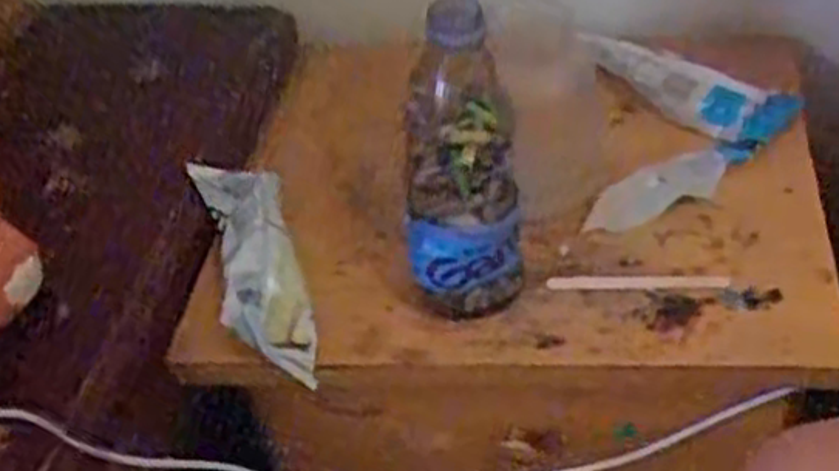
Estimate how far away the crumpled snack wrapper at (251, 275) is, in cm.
67.1
